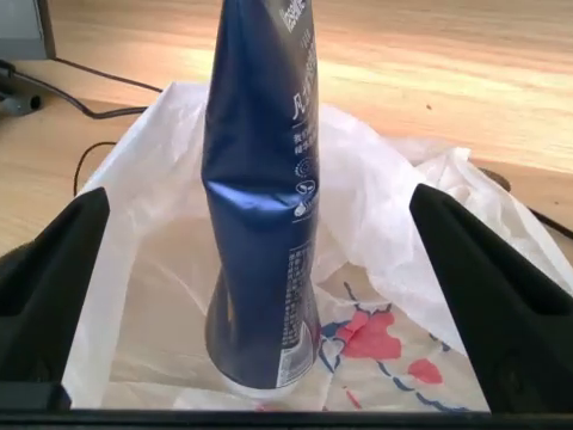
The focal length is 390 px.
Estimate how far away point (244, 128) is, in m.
0.10
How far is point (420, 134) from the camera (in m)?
0.38
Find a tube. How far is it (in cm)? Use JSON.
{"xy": [263, 227], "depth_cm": 11.1}
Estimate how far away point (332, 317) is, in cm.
24.1
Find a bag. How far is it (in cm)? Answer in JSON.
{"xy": [152, 155], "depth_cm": 18.1}
